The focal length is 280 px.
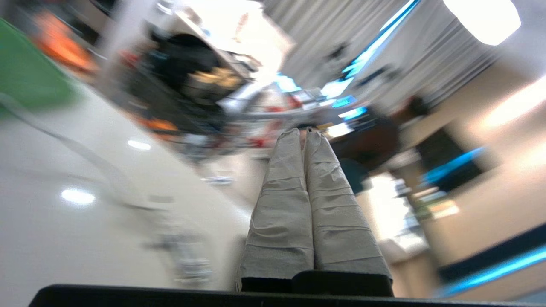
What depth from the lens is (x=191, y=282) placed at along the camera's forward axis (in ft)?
1.91

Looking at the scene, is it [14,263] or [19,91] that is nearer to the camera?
[14,263]

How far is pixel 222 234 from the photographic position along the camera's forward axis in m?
0.71

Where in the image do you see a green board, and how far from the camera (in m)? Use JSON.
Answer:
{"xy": [25, 76], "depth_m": 0.656}

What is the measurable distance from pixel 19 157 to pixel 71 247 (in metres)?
0.22

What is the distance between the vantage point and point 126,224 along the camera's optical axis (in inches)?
22.88

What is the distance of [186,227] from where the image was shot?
66.3 centimetres

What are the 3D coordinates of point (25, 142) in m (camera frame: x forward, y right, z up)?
(0.565, -0.515, 0.025)

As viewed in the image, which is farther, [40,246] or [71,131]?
[71,131]

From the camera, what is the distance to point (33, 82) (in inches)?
25.99

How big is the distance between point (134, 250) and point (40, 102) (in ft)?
1.38

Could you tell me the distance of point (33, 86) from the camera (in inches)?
25.74

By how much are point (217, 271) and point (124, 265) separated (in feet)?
0.66

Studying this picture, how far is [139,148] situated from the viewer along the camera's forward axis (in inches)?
28.82

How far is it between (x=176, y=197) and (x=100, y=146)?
219 millimetres

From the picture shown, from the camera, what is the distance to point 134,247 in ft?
1.84

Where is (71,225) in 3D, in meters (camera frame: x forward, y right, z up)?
(0.516, -0.384, -0.134)
